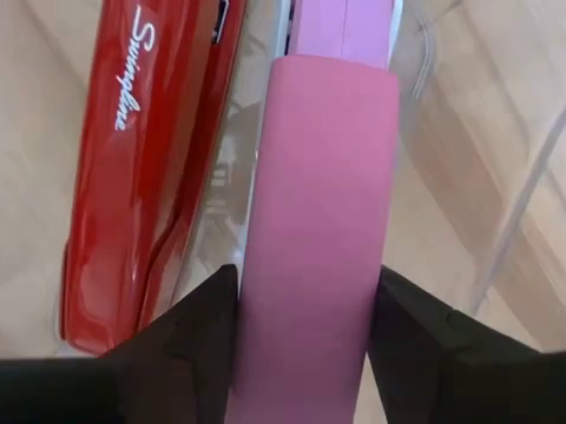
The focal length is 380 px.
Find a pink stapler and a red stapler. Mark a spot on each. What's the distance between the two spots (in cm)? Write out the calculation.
Pink stapler: pixel (323, 177), depth ≈ 8.9 cm
Red stapler: pixel (153, 154), depth ≈ 12.8 cm
Difference across the image ≈ 5.2 cm
Depth difference = 12.8 - 8.9 = 3.9 cm
Distance = √(difference across the image² + depth difference²) = √(5.2² + 3.9²) = 6.5 cm
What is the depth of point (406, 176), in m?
0.184
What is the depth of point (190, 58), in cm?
12.4
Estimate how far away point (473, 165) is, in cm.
18.1
